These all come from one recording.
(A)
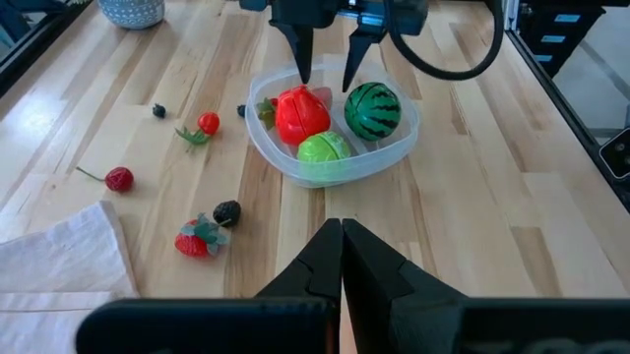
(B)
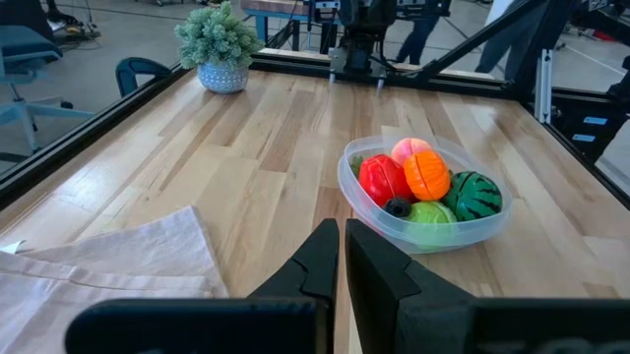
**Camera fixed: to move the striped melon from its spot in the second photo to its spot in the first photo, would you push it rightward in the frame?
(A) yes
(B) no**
B

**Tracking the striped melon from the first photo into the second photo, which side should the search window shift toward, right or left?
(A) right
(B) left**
A

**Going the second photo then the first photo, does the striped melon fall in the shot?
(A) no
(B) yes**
A

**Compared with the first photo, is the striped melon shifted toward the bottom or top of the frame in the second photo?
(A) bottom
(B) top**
A

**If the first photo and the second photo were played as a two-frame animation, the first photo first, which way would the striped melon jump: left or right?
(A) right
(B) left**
A

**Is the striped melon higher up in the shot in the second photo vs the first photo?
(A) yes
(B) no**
B

